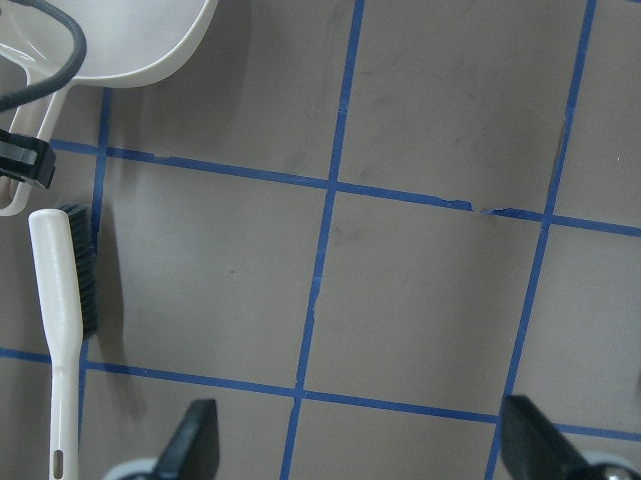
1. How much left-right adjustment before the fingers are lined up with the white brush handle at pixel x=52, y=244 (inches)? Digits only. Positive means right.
-10.6
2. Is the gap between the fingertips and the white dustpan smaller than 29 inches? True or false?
True.
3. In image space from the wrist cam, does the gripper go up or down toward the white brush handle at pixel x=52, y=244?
up
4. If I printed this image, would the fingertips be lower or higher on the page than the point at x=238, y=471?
Higher.
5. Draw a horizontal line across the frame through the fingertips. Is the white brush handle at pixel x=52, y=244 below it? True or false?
False.
